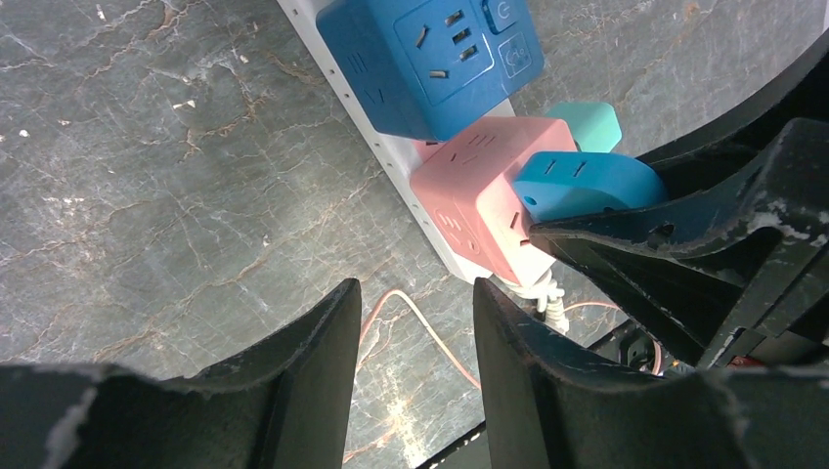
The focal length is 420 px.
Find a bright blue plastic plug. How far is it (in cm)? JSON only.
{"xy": [568, 185], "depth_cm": 14.5}
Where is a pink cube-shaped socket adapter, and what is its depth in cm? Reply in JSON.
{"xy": [461, 186], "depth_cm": 18.5}
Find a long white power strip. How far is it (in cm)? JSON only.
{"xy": [395, 150], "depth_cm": 21.7}
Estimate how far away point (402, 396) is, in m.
0.296
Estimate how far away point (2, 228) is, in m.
0.168
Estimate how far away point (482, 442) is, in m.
0.351
